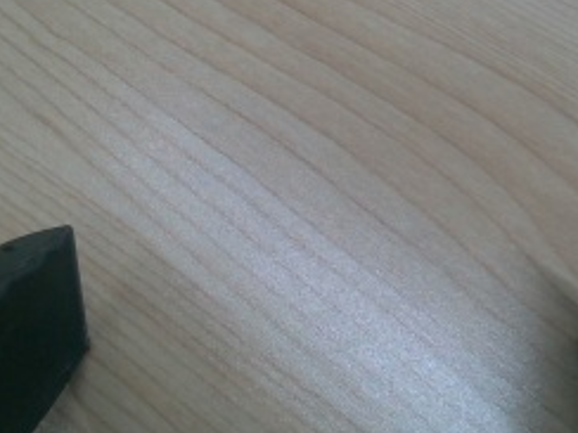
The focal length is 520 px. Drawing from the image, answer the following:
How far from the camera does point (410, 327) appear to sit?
0.10m

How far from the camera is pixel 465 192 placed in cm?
11.0

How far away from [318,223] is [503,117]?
51mm

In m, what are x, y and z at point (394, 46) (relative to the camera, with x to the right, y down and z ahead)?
(0.026, -0.043, 0.128)

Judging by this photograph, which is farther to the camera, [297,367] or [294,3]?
[294,3]

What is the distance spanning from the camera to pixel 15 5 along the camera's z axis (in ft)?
0.44

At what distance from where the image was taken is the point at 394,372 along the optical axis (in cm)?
9.4

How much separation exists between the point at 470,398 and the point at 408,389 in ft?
0.04

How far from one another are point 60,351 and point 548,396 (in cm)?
8.3

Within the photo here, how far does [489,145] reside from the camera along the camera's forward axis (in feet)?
0.38

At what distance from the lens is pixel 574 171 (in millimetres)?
112

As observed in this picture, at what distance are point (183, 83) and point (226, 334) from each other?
61 mm

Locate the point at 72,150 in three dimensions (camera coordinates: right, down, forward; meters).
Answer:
(-0.048, -0.015, 0.115)

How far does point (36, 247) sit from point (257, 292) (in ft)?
0.14

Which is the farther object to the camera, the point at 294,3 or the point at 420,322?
the point at 294,3

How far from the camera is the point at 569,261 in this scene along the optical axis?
103mm

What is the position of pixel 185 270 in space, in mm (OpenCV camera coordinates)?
(-20, 11, 102)

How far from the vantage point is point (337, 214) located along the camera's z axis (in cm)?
10.8

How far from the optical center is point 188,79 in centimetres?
12.4

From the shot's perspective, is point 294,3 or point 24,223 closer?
point 24,223
